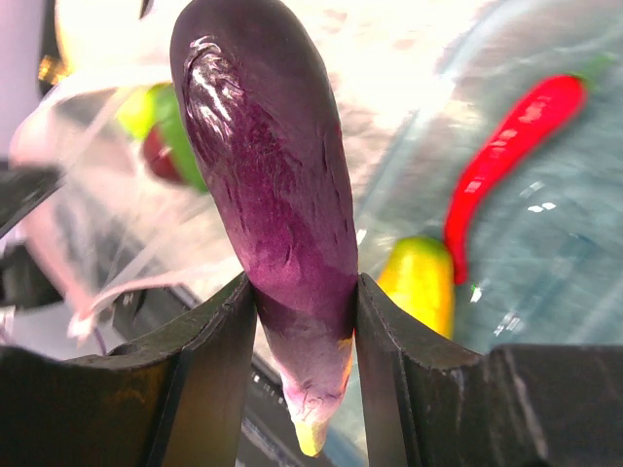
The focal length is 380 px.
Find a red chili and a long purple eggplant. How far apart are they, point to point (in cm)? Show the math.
Red chili: pixel (555, 101), depth ≈ 24.2 cm
Long purple eggplant: pixel (256, 99), depth ≈ 9.5 cm
Offset in the image plane ≈ 17.4 cm
Depth offset = 24.2 − 9.5 = 14.7 cm
Distance = √(offset in the image plane² + depth offset²) = √(17.4² + 14.7²) = 22.8 cm
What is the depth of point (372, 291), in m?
0.118
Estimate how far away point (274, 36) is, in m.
0.095
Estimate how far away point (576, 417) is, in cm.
3.0
